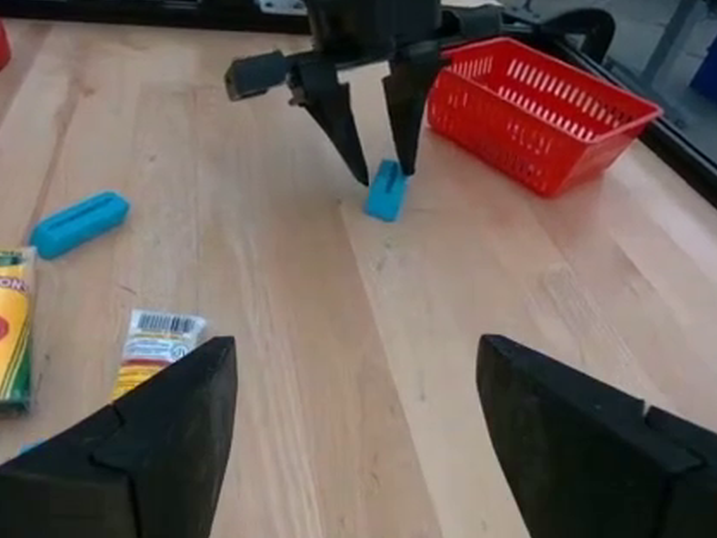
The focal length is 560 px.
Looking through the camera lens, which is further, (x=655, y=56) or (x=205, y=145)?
(x=655, y=56)

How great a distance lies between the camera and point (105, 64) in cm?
47.6

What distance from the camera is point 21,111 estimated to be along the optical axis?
39.7 cm

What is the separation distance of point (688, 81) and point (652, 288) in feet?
11.13

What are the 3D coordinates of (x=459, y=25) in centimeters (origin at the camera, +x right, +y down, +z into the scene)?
(6.4, -15.8, 36.7)

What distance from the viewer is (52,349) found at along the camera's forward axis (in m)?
0.25

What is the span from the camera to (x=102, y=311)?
27.4cm

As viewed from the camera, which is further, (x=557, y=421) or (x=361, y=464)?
(x=361, y=464)

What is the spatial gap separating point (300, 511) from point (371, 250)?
0.17m

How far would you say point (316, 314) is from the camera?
0.30 m

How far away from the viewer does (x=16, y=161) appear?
0.35 meters

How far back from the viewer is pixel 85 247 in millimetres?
306

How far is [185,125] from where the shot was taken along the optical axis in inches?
16.60

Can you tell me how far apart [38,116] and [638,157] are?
0.49 m

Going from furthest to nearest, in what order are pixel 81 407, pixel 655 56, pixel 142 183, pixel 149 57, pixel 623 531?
pixel 655 56 > pixel 149 57 > pixel 142 183 > pixel 81 407 > pixel 623 531

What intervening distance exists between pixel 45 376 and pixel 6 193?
15.1 centimetres

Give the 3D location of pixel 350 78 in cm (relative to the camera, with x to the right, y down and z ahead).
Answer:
(-0.9, -18.3, 53.7)

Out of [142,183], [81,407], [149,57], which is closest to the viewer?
[81,407]

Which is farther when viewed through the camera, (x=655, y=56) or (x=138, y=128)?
(x=655, y=56)

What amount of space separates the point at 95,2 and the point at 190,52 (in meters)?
0.11

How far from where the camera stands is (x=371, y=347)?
290 mm

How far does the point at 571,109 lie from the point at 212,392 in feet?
1.55

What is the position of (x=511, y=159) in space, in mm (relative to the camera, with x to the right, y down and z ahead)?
(113, -83, 434)
